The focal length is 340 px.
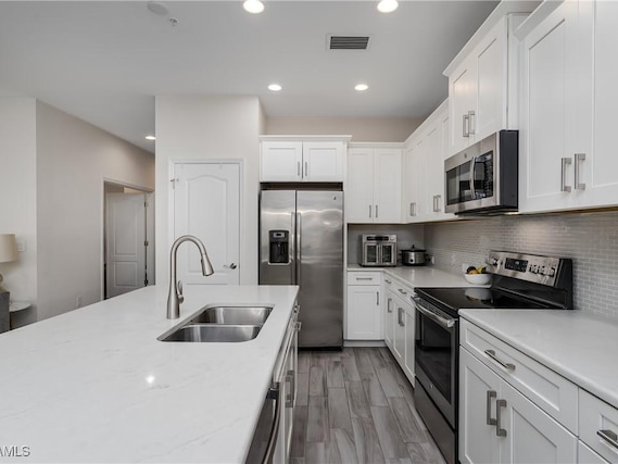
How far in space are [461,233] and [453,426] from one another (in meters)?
1.96

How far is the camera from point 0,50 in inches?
105

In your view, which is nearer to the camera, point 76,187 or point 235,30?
point 235,30

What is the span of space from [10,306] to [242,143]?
9.80 feet

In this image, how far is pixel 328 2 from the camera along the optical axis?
211cm

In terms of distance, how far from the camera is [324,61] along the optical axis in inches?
112

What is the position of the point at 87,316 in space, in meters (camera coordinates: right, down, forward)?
(-1.04, 0.40, 1.55)

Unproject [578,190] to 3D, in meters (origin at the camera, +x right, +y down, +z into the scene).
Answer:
(1.06, -0.16, 1.35)

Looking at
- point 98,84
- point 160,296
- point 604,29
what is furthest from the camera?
point 98,84

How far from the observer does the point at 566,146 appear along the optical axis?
141cm

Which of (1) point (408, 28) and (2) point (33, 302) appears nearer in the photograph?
(1) point (408, 28)

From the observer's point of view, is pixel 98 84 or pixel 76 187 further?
pixel 76 187

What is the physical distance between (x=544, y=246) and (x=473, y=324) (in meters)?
0.83

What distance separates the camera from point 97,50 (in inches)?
105

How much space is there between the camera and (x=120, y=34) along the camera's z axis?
8.03 feet

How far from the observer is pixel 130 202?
610cm

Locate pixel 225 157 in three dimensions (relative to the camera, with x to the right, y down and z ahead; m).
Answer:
(-0.91, -0.82, 3.64)

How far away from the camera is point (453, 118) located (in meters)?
2.42

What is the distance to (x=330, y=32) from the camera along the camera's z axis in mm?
2426

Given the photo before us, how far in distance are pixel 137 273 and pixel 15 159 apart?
9.15 feet

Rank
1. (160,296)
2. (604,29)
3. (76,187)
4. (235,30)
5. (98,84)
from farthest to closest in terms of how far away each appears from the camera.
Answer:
(76,187) → (98,84) → (235,30) → (160,296) → (604,29)

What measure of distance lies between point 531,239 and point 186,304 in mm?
2174

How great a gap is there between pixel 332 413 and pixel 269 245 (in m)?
1.78
